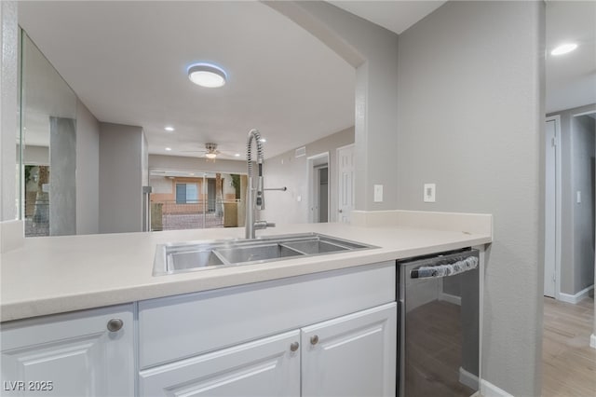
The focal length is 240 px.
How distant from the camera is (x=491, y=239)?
4.35ft

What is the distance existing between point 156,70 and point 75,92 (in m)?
1.42

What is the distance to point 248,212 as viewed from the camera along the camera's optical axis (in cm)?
133

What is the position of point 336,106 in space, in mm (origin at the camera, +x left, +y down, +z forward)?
(-540, -1282, 3418)

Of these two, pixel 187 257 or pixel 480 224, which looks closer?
pixel 187 257

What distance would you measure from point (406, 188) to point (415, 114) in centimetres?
54

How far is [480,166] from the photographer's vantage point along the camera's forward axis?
140 cm

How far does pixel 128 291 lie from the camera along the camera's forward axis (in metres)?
0.55

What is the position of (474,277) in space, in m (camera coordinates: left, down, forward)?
(-0.92, 0.41, 1.27)

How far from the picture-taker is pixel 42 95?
217 cm

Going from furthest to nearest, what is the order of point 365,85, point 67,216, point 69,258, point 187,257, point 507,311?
1. point 67,216
2. point 365,85
3. point 507,311
4. point 187,257
5. point 69,258

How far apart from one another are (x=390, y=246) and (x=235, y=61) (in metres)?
2.15

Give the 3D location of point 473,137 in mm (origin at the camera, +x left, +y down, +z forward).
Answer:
(-1030, -358, 1435)

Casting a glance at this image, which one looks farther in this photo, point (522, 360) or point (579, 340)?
point (579, 340)

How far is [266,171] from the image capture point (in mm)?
7750

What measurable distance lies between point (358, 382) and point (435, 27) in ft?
6.88

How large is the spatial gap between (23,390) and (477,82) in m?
2.13

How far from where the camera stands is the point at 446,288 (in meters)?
1.12

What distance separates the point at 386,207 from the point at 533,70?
105cm

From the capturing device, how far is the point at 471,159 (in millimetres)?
1439

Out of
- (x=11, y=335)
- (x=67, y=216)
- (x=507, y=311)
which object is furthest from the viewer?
(x=67, y=216)

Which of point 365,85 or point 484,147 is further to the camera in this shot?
point 365,85

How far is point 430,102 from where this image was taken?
5.45 feet
